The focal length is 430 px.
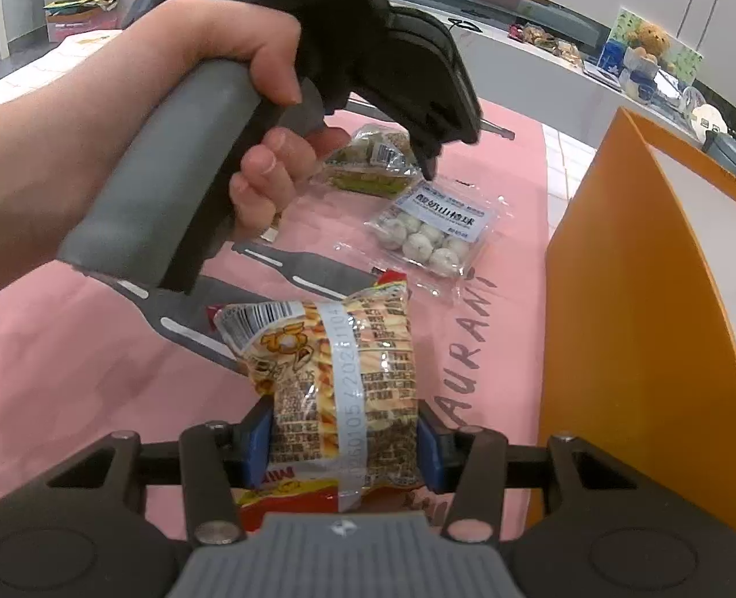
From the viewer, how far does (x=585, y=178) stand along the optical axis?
0.23 metres

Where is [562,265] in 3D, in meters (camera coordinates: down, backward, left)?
(-0.020, -0.230, -0.112)

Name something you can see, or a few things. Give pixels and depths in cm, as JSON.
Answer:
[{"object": "noodle packet", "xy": [339, 373], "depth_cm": 11.6}]

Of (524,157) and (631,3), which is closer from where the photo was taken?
(524,157)

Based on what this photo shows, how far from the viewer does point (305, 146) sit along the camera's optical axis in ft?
0.49

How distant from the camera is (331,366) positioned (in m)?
0.12

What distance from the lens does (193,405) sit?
162 mm

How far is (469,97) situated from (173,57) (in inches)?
5.04

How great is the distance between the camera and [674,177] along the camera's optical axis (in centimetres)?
20.4

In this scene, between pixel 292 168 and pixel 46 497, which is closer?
pixel 46 497

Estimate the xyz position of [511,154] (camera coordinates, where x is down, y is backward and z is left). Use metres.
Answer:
(-0.127, -0.352, -0.128)

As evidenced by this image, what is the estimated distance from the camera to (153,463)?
82mm

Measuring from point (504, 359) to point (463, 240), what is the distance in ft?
0.22

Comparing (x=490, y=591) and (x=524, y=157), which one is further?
(x=524, y=157)

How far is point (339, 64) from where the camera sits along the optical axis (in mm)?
151

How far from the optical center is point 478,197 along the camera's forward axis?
0.29m

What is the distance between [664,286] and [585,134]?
1406 mm
